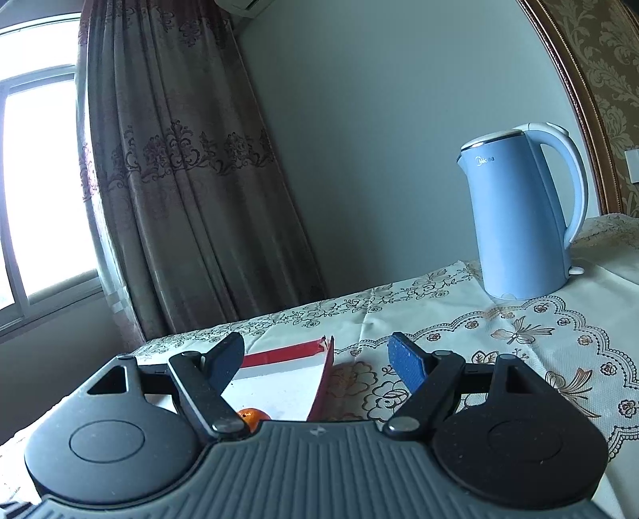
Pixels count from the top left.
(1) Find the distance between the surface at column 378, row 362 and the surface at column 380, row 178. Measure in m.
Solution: 0.886 metres
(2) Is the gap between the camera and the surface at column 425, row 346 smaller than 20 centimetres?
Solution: nope
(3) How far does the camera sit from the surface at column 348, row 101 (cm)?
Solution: 105.2 centimetres
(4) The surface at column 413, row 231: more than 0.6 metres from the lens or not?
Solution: yep
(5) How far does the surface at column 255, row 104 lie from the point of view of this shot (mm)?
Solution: 1320 millimetres
